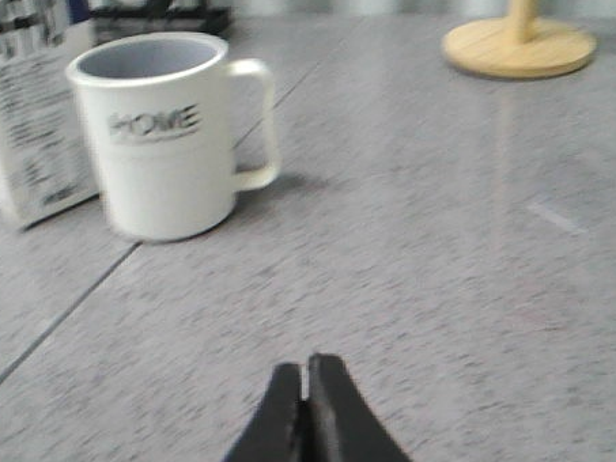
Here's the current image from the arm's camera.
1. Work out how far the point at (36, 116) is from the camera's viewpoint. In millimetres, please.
382 millimetres
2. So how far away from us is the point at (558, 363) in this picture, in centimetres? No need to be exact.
28 centimetres
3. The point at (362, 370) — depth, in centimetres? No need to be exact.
28 centimetres
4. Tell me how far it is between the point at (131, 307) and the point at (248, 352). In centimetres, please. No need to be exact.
7 centimetres
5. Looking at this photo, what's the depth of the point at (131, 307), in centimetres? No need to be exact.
33 centimetres
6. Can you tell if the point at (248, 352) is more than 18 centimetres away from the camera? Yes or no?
yes
